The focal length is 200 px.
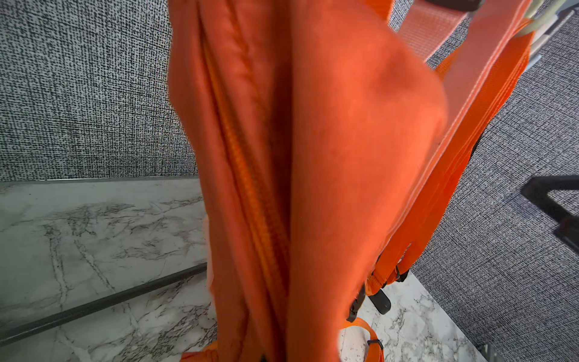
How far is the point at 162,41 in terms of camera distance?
0.34 m

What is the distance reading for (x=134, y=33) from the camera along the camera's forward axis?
31.7 cm

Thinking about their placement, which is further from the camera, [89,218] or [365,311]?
[365,311]

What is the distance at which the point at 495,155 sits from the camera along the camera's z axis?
1.792 feet

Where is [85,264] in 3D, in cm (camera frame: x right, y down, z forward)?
(-29.3, 10.4, 28.1)

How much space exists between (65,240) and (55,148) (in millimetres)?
161

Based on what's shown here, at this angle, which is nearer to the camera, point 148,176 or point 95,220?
point 95,220

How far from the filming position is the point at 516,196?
0.53 metres

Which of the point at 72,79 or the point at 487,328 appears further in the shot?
the point at 487,328

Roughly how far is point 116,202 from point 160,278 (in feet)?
0.53

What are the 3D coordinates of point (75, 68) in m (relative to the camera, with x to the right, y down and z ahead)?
(-0.332, -0.164, 0.304)

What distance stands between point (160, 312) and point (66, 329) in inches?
3.60

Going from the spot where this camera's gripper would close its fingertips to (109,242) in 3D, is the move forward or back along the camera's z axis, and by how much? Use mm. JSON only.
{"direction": "forward", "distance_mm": 215}

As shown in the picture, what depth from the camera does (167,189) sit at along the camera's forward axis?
1.382ft

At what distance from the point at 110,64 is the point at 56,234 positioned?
0.25m

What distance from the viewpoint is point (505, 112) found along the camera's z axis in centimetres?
52.7

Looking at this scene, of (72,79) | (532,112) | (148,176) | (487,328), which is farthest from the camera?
(487,328)

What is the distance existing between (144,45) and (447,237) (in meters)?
0.87

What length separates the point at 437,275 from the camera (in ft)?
2.17

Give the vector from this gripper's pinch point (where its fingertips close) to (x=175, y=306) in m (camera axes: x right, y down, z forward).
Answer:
(-0.177, 0.118, 0.201)

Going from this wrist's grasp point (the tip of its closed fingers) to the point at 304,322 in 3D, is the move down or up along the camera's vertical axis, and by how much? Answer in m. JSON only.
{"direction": "up", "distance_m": 0.016}

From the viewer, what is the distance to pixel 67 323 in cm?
23.6

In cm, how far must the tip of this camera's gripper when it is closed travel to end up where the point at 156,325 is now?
28.9

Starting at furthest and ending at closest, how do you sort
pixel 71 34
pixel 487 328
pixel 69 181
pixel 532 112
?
pixel 487 328, pixel 532 112, pixel 69 181, pixel 71 34

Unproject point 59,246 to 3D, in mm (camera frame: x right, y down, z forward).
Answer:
(-328, 80, 280)

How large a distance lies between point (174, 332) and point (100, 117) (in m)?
0.36

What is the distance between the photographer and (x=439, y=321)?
55.3 cm
